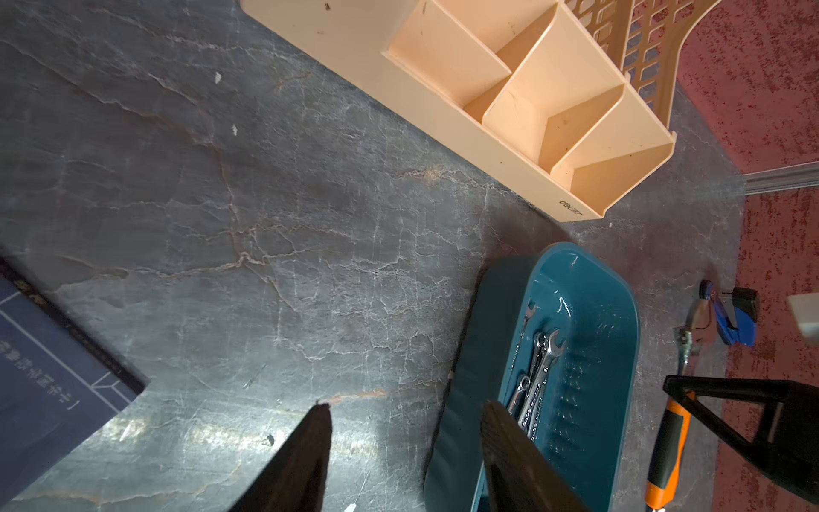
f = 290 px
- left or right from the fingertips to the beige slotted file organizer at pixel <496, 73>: right
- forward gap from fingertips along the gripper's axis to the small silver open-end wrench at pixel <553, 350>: 6.3 in
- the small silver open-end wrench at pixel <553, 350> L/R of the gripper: right
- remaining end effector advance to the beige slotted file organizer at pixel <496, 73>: 6.4 in
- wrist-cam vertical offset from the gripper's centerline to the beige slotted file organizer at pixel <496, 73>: up: 4.0 in
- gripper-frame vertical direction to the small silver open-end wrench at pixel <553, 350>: down
